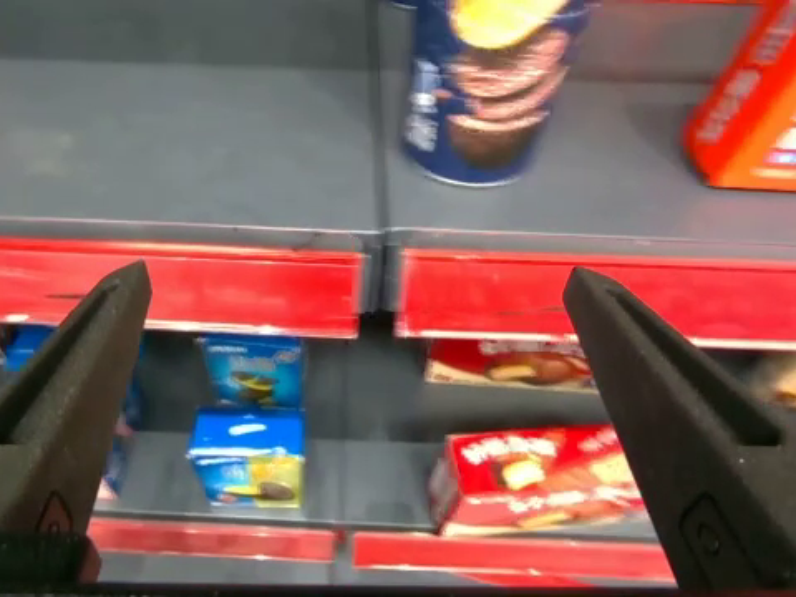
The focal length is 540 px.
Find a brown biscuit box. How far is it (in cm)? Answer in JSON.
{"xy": [526, 480], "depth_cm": 45.9}
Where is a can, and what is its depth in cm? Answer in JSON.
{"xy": [493, 43], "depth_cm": 20.1}
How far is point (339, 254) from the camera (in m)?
0.231
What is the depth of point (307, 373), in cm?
62.5
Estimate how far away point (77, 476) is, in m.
0.085
